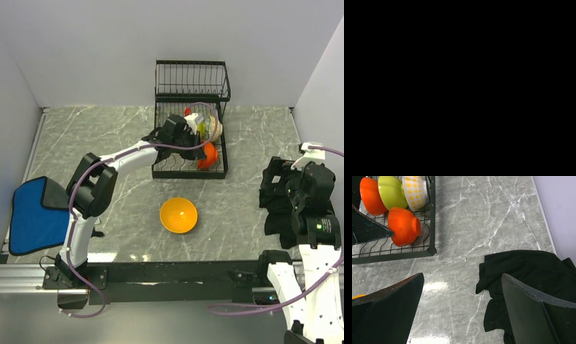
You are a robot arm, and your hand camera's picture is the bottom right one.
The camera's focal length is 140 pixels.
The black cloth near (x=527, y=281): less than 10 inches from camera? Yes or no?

no

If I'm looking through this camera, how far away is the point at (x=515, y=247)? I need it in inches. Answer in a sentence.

Its depth is about 16.3 inches.

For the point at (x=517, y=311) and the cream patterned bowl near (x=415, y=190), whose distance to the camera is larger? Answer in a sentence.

The farther one is the cream patterned bowl near (x=415, y=190).

